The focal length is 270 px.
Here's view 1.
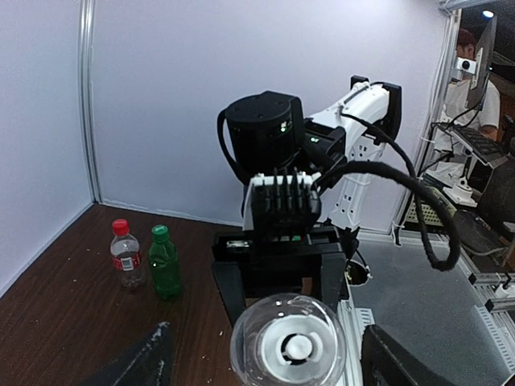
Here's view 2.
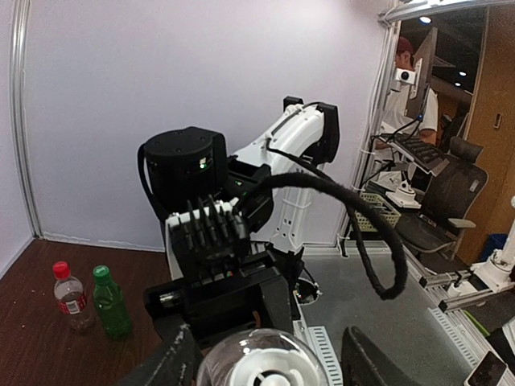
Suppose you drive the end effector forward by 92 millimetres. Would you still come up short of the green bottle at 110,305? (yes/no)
Yes.
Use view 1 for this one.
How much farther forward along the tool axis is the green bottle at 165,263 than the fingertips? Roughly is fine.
313 millimetres.
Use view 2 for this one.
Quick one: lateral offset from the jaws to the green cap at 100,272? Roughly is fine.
277 millimetres left.
